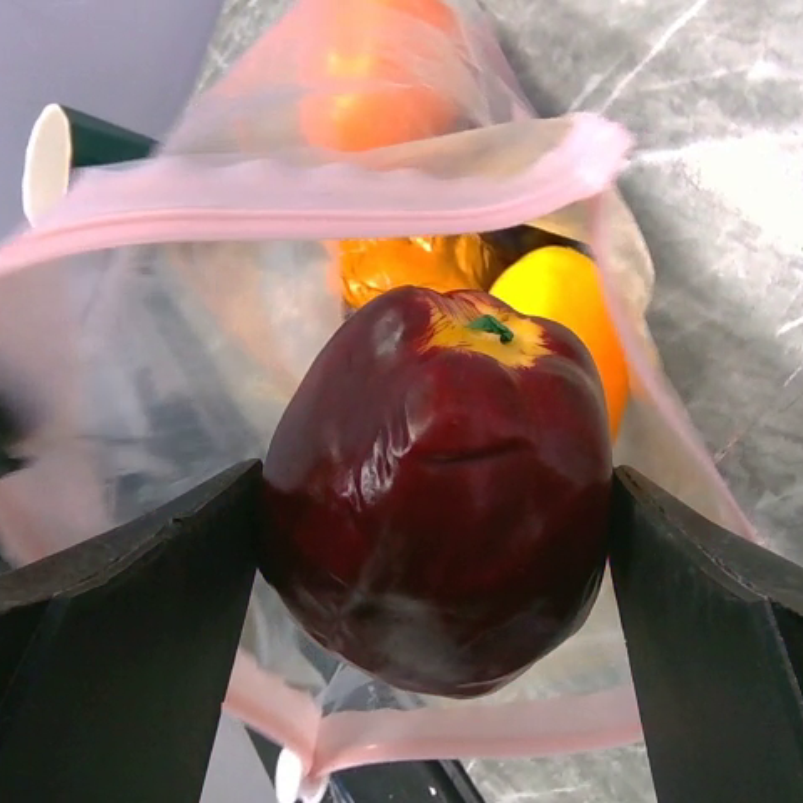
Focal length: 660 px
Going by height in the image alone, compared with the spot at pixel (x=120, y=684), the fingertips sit higher.
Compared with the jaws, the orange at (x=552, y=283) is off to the right.
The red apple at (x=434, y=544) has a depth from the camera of 11 cm.
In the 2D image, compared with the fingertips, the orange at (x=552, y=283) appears higher.
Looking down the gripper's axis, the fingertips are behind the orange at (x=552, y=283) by 9 cm.
